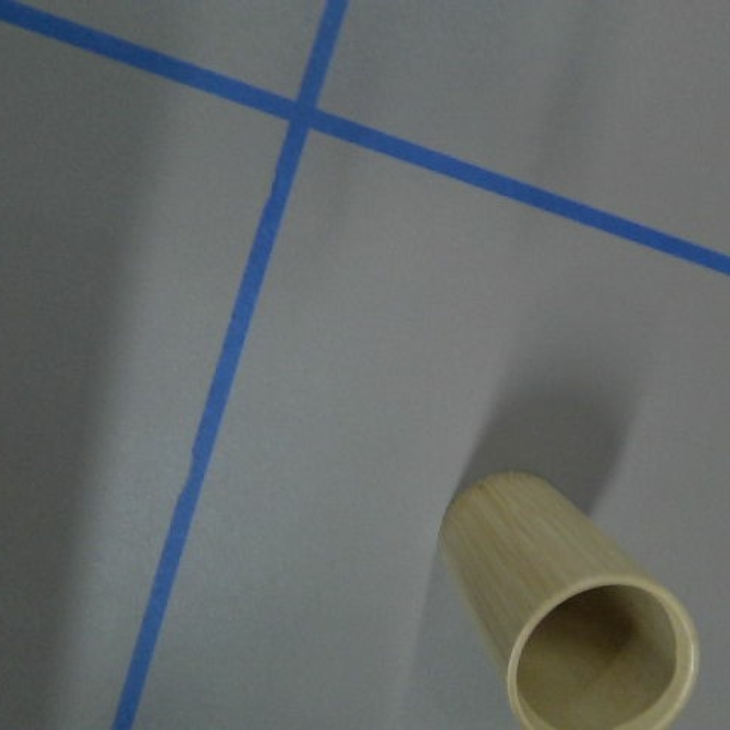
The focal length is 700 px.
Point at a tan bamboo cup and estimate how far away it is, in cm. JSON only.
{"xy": [613, 677], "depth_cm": 32.1}
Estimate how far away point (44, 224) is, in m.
0.335
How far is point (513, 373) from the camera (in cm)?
38.9
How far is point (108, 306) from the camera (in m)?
0.347
